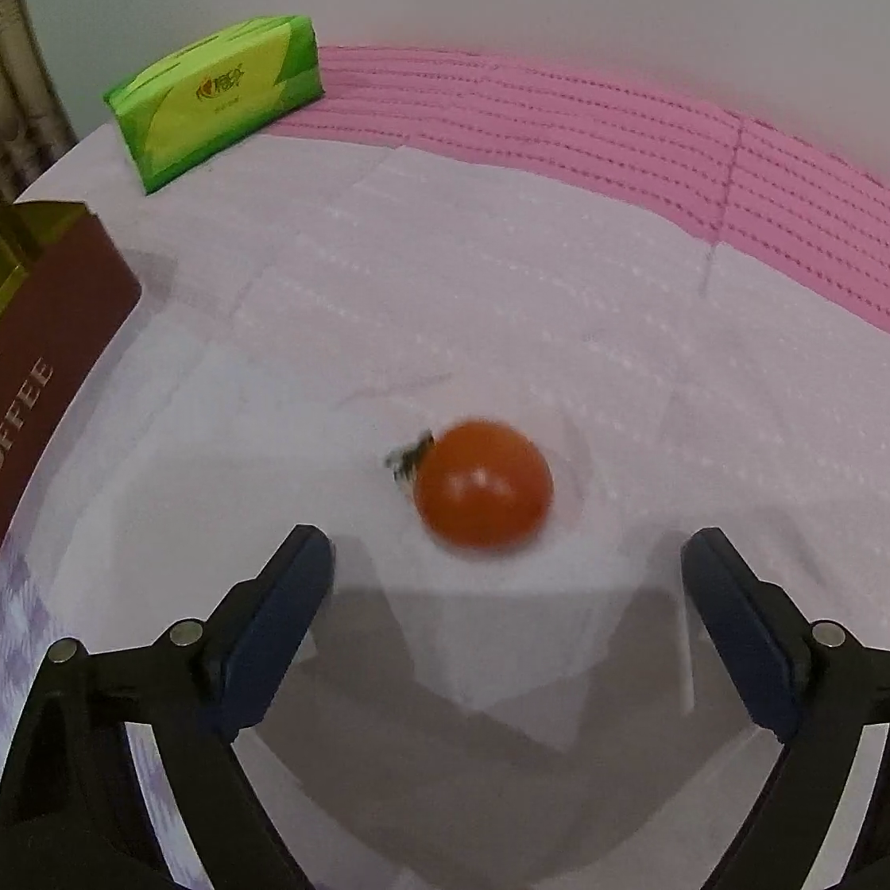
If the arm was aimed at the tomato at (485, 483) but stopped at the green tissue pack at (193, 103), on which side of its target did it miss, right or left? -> Left
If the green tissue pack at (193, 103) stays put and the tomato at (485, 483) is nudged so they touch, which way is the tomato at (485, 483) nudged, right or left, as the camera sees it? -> Left
